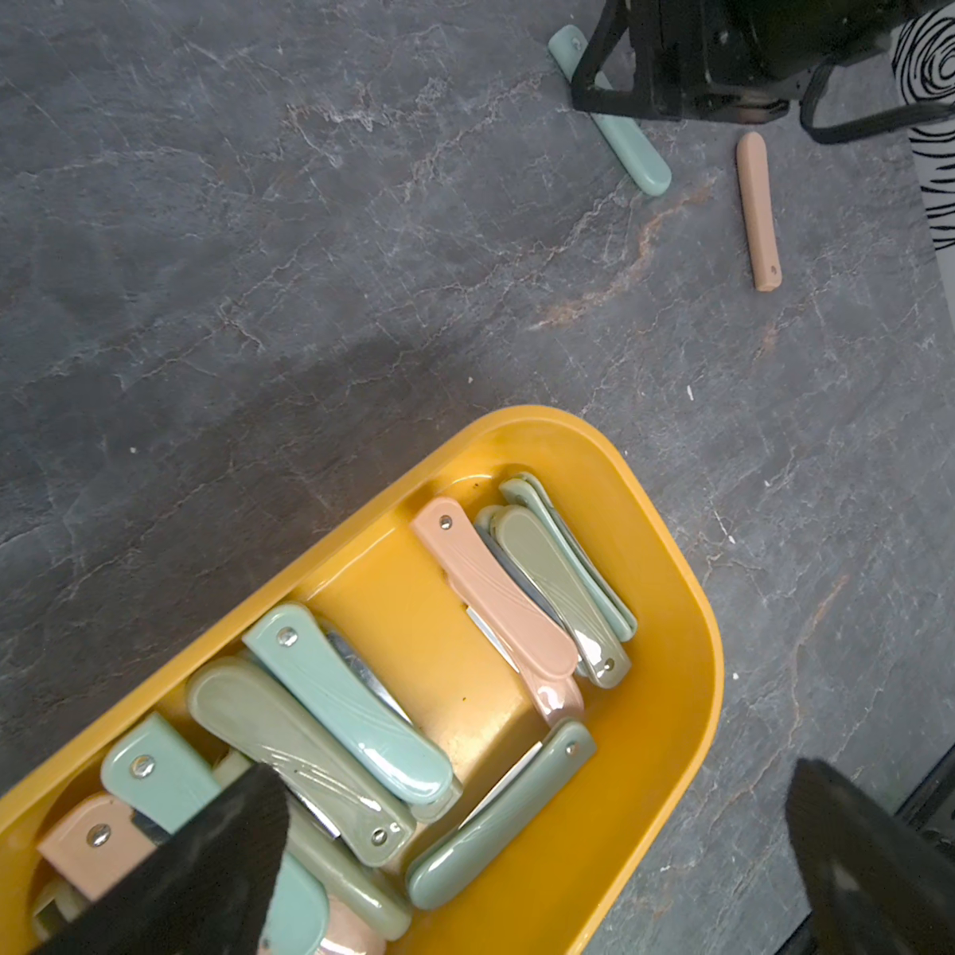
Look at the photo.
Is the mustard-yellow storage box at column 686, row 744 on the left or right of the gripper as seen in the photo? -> Right
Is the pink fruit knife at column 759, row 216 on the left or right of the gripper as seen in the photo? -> Right
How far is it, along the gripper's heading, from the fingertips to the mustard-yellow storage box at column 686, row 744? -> 3.7 inches
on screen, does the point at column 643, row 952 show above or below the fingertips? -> Below
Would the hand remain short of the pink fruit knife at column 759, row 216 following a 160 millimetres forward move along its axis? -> Yes
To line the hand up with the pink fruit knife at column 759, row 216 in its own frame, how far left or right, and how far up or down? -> 6.0 inches to the right, 3.0 inches up
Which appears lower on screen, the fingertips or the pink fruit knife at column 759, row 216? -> The fingertips
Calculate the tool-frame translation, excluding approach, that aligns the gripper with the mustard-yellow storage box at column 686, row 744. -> 2.6 inches to the right, 4.3 inches down
